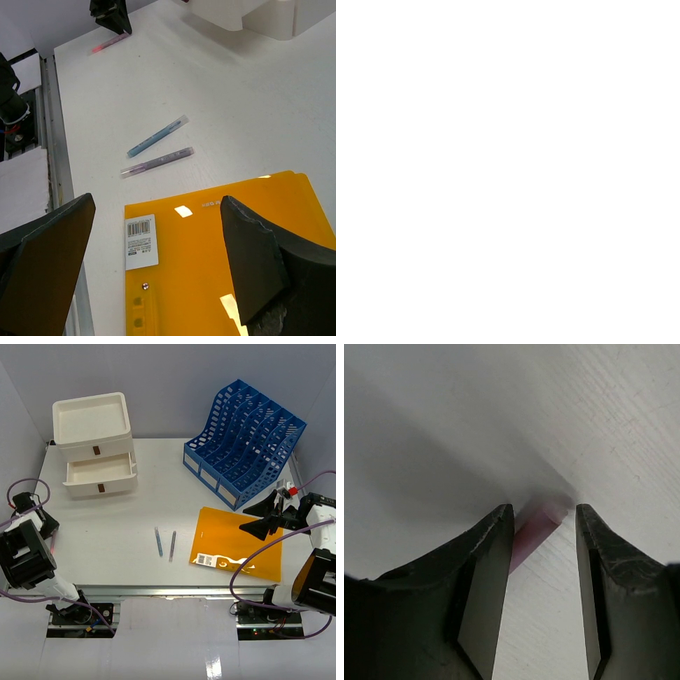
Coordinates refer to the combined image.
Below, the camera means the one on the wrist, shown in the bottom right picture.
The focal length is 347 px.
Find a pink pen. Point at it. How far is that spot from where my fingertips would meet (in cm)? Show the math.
Where the fingertips would meet: pixel (542, 511), depth: about 14.9 cm
Pink pen: pixel (536, 522), depth: about 14.4 cm
Forward = object depth - fingertip depth = 14.4 - 14.9 = -0.5 cm
Right of the fingertips: about -0.2 cm
Down from the fingertips: about 0.4 cm
Straight-line distance = sqrt(forward^2 + right^2 + down^2) = sqrt((-0.5)^2 + (-0.2)^2 + 0.4^2) = 0.7 cm
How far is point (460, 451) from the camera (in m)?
0.128
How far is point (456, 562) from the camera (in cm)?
8.3
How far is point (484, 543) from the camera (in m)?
0.101
